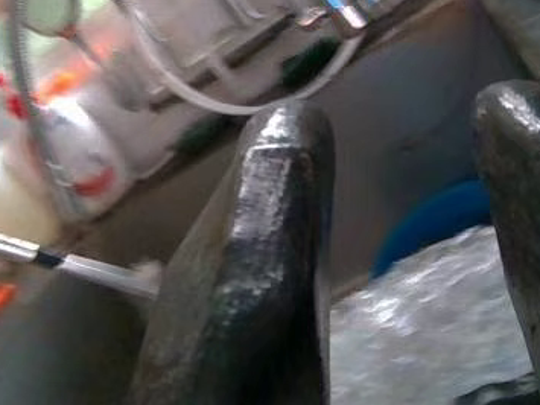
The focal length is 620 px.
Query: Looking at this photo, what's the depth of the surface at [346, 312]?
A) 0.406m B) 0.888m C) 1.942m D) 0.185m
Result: D)
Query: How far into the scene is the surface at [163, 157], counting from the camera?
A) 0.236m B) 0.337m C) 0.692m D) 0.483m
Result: C)
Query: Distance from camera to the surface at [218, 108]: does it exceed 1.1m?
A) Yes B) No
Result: B)
